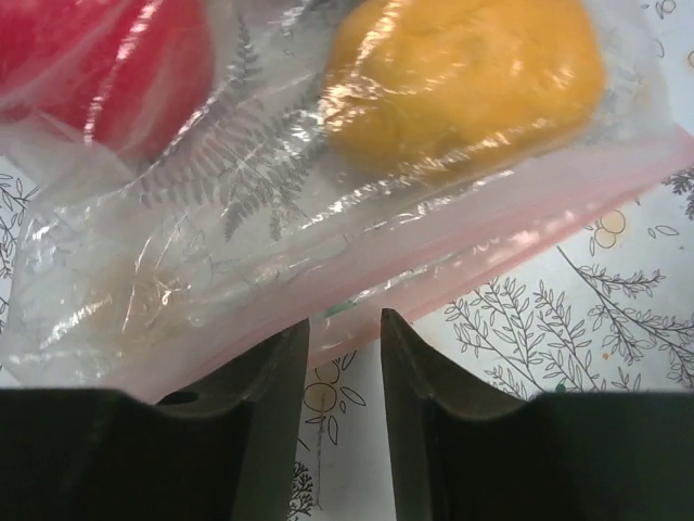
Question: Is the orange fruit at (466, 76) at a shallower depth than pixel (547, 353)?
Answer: Yes.

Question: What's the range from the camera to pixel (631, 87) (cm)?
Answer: 17.5

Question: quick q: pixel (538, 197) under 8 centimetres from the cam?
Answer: No.

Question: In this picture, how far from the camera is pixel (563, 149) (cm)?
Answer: 16.1

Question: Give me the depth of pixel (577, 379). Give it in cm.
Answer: 16.3

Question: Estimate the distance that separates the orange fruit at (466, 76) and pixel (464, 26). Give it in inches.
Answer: 0.6

